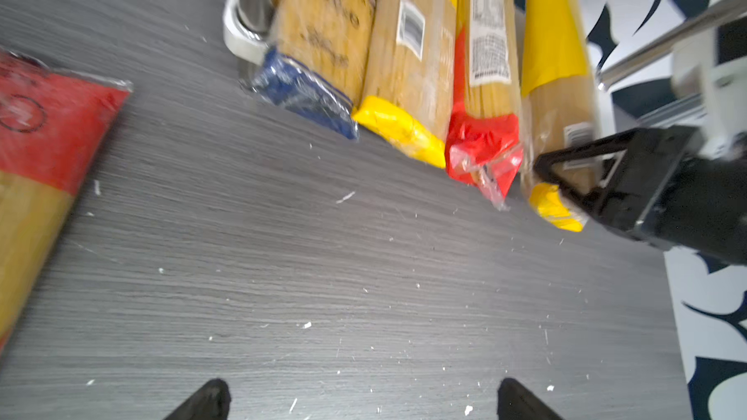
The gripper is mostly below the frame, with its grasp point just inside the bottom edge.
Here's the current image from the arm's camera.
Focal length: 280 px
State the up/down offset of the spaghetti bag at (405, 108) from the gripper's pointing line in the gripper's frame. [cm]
up: 7.7

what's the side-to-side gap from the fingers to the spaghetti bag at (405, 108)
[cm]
right: 3.6

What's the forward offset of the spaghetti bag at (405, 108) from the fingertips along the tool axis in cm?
14.7

